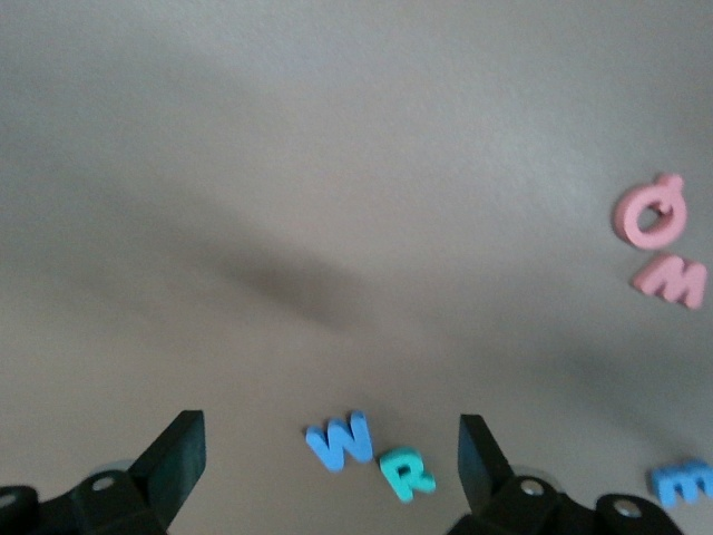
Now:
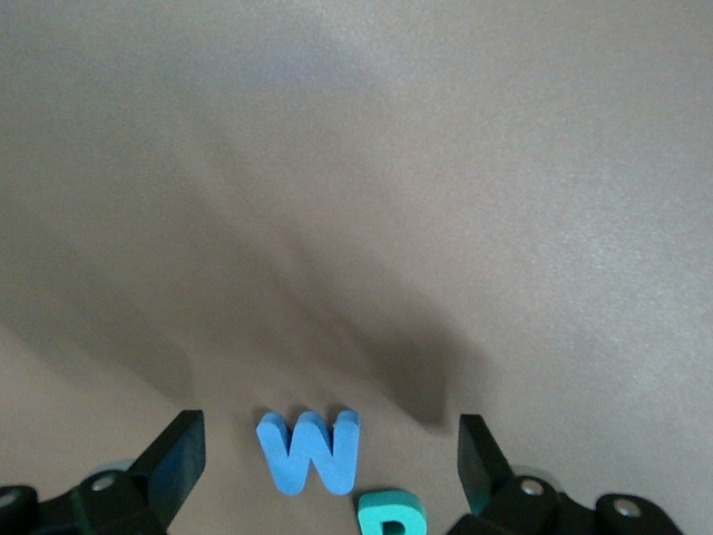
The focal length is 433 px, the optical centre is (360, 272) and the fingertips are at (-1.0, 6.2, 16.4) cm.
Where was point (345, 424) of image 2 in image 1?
[356, 419]
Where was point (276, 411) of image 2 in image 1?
[314, 425]
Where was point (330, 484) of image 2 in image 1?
[358, 457]
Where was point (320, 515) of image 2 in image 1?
[358, 475]
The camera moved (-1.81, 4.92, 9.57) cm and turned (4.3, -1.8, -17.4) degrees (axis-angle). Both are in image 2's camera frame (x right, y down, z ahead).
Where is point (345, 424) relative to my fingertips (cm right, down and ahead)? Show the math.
Match in image 1: (356, 419)
Lens distortion: small
Corrected for the turn = (356, 419) rotated by (-4.3, 1.8, 17.4) degrees = (320, 449)
Disparity in x = 320 - 345 = -25 px
Pixels from centre = 320 - 360 = -40 px
Depth = (focal length * move right - pixels from centre * move ahead) / disparity = (433 * (-1.81) - (-40) * 9.57) / (-25) = (-783.73 - (-382.8)) / (-25) = -400.93 / (-25) = 16.0 cm
Right of the camera = (x - centre x) * depth / focal length = (345 - 360) * 16.0 / 433 = -0.6 cm
Down from the camera = (y - centre y) * depth / focal length = (424 - 272) * 16.0 / 433 = 5.6 cm
From the fingertips = (right, down, depth) - fingertips = (-0.6, 5.6, 16.0) - (-1.0, 6.2, 16.4) = (0.4, -0.6, -0.4) cm
Would the fingertips close on that exact spot? yes
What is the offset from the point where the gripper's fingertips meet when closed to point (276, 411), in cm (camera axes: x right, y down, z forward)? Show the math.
Match in image 1: (314, 425)
Lens distortion: small
Corrected for the turn = (314, 425) rotated by (-4.3, 1.8, 17.4) degrees = (277, 442)
Disparity in y = 442 - 411 = 31 px
Pixels from centre = 442 - 272 = 170 px
Depth = (focal length * move down - pixels from centre * move ahead) / disparity = (433 * 4.92 - 170 * 9.57) / 31 = (2130.36 - 1626.9) / 31 = 503.46 / 31 = 16.2 cm
Right of the camera = (x - centre x) * depth / focal length = (276 - 360) * 16.2 / 433 = -3.1 cm
Down from the camera = (y - centre y) * depth / focal length = (411 - 272) * 16.2 / 433 = 5.2 cm
From the fingertips = (right, down, depth) - fingertips = (-3.1, 5.2, 16.2) - (-1.0, 6.2, 16.4) = (-2.1, -1.0, -0.2) cm
Would the fingertips close on that exact spot? maybe
